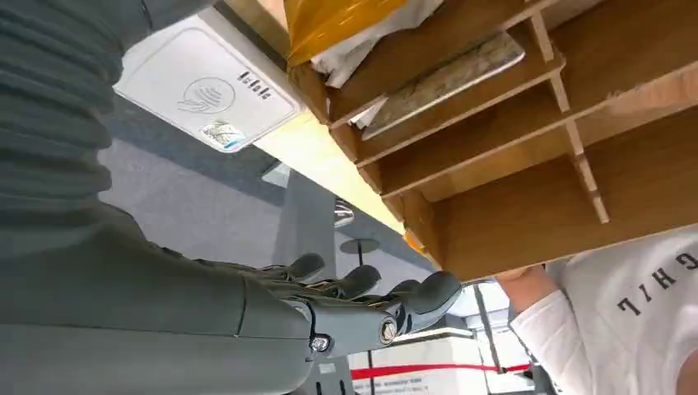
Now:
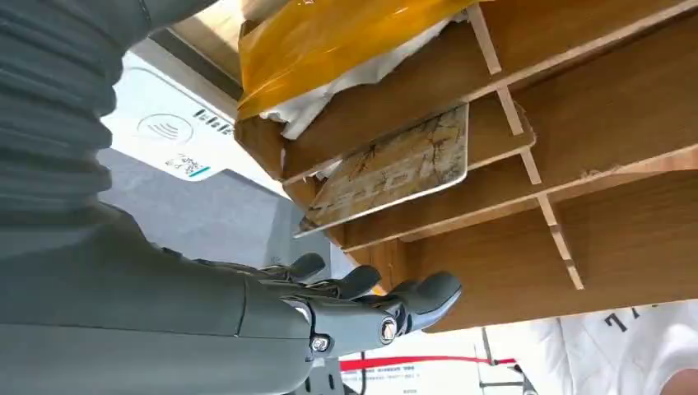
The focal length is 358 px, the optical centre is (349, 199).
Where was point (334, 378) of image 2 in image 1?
[345, 385]
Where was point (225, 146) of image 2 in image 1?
[264, 113]
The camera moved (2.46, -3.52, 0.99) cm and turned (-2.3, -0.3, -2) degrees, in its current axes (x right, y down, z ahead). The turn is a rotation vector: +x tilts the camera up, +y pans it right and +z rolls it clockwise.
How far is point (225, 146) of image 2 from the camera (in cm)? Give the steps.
Same point in image 1: (264, 113)
Lens distortion: small
Corrected for the turn = (264, 113) rotated by (2.3, 0.3, 2) degrees = (268, 95)
Shift in y = 95 - 146 = -51 px
Pixels from centre = 95 - 199 = -104 px
Depth = (focal length * move down - pixels from centre * move ahead) / shift = (358 * (-3.52) - (-104) * 0.99) / (-51) = (-1260.16 - (-102.96)) / (-51) = -1157.2 / (-51) = 22.7 cm
